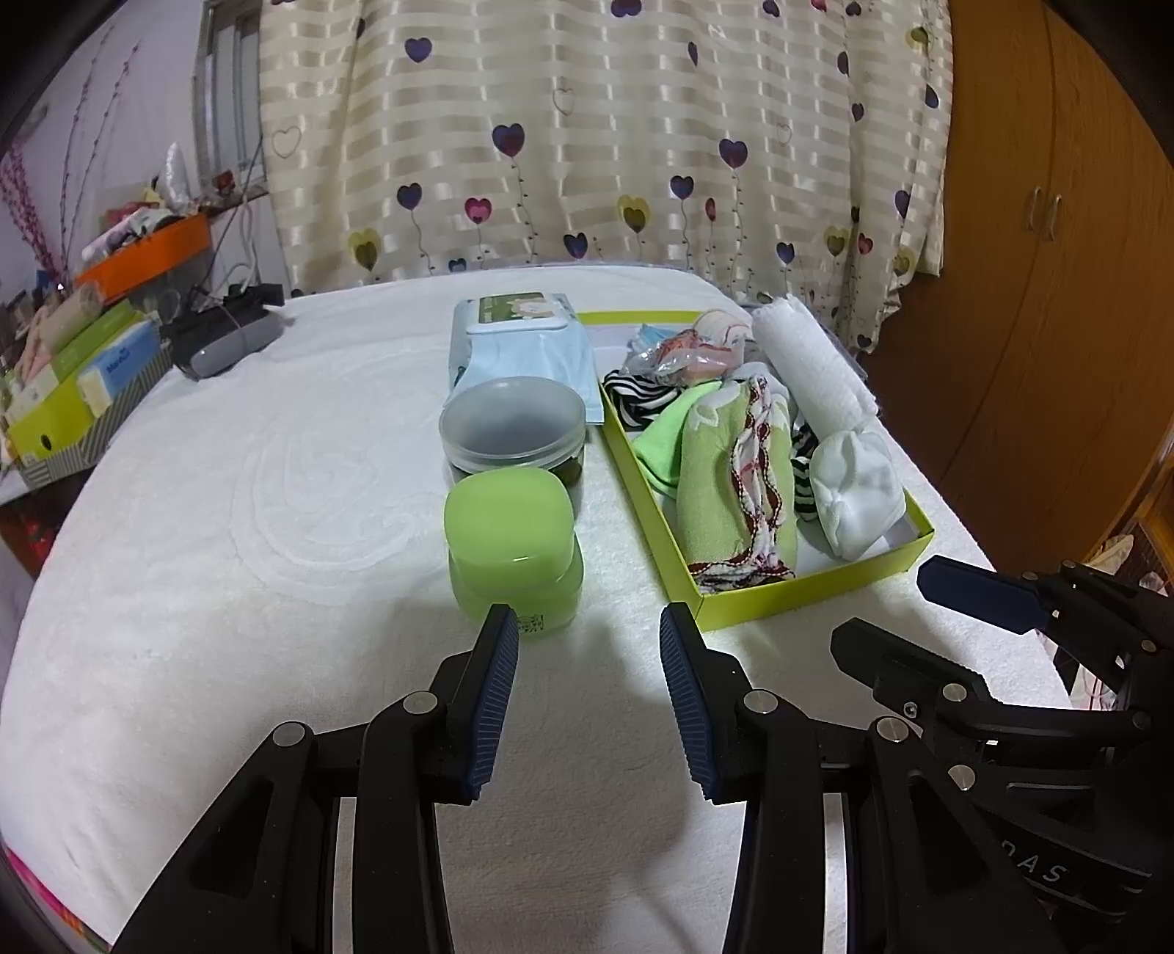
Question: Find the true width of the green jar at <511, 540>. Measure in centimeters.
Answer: Somewhere near 4.6 cm.

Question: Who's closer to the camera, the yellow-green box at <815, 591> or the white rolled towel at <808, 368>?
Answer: The yellow-green box.

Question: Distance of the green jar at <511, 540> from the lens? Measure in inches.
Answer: It's roughly 6.1 in from the lens.

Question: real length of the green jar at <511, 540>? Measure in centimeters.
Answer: About 6.6 cm.

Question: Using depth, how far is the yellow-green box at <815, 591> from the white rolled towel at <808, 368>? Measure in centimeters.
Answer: It's about 12.8 cm.

